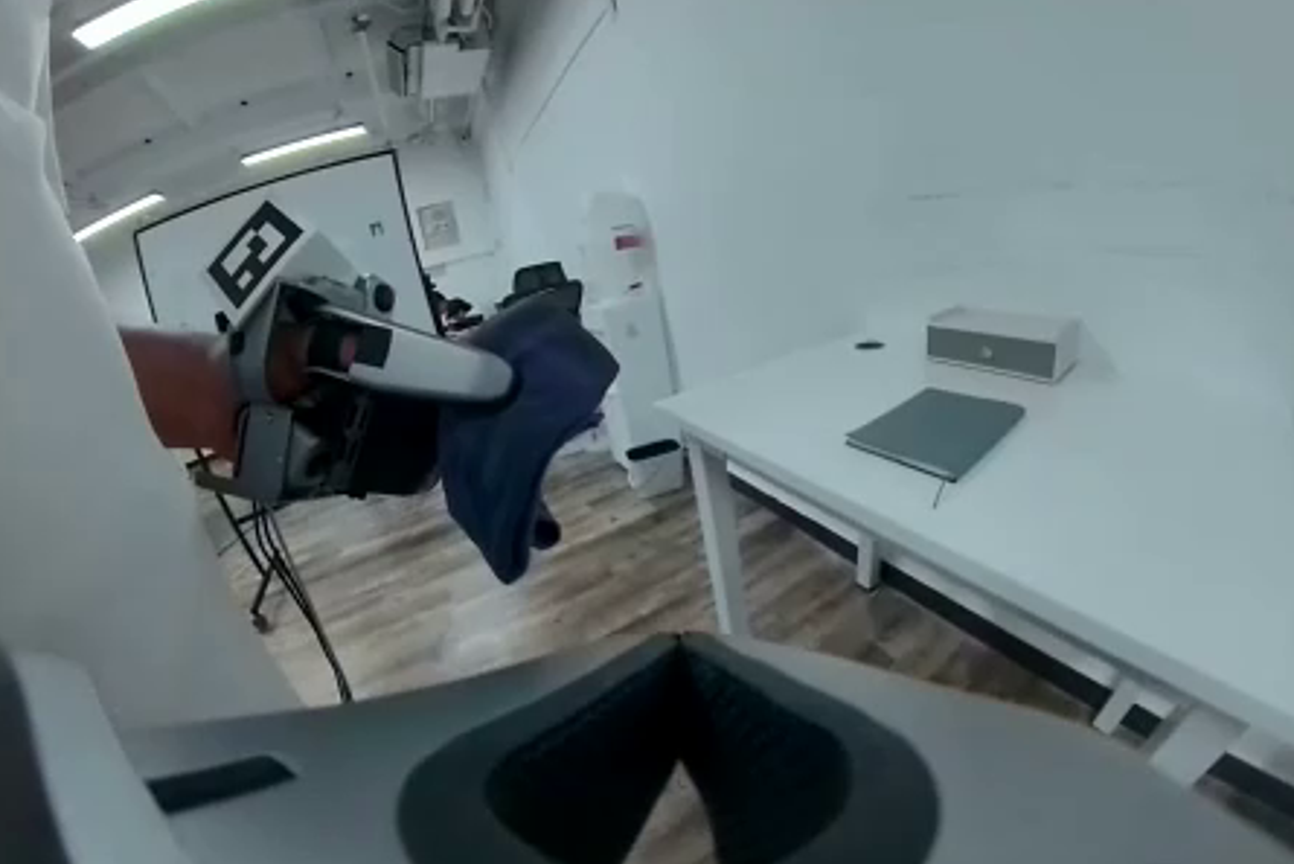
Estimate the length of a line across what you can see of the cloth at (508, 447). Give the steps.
Actual span: about 12.1 cm
Opposite edges: (476, 541), (559, 305)
Apparent span = sqrt((559 - 476)^2 + (541 - 305)^2) = 250 px
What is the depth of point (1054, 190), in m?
0.548
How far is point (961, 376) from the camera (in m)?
0.656
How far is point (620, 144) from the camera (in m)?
1.666
